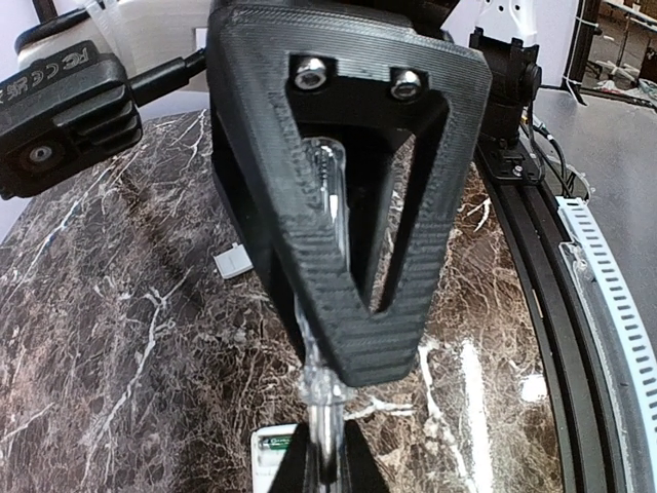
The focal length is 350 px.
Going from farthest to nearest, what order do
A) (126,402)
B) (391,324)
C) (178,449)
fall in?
(126,402) → (178,449) → (391,324)

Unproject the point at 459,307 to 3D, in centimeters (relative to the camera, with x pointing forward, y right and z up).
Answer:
(27.4, 11.6, -4.9)

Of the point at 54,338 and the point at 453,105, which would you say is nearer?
the point at 453,105

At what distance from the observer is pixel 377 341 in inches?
2.71

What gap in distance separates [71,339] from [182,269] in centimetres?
14.1

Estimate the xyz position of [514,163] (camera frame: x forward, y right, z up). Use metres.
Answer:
(0.373, 0.235, 0.101)

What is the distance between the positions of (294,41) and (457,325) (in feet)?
0.84

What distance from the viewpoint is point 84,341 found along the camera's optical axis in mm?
283

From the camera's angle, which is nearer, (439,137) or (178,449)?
(439,137)

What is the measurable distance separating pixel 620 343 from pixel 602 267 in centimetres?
8.5

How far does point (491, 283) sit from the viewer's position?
285 millimetres

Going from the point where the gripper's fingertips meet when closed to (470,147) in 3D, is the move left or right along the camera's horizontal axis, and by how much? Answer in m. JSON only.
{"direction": "right", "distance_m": 0.032}

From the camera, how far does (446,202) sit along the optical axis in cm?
7.4

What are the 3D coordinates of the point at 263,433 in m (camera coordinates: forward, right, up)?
(0.212, -0.038, -0.124)

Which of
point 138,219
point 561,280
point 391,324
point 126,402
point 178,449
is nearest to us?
point 391,324

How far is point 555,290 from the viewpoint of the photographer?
0.888 feet

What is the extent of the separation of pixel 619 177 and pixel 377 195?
47.1cm

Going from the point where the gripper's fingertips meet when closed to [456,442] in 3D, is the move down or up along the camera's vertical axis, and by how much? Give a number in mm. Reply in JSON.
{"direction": "down", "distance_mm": 79}

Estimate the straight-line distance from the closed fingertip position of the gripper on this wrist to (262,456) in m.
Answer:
0.14

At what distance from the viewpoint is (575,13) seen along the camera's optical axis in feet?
1.38

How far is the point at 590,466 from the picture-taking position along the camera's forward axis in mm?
168

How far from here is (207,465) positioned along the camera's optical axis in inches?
8.23

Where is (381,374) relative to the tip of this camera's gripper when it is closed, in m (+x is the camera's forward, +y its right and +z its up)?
(-0.024, 0.010, 0.028)

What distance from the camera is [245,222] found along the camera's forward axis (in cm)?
10.7

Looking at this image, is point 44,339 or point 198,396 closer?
point 198,396

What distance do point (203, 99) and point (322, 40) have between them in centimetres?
62.2

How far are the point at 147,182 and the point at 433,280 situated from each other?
0.46 metres
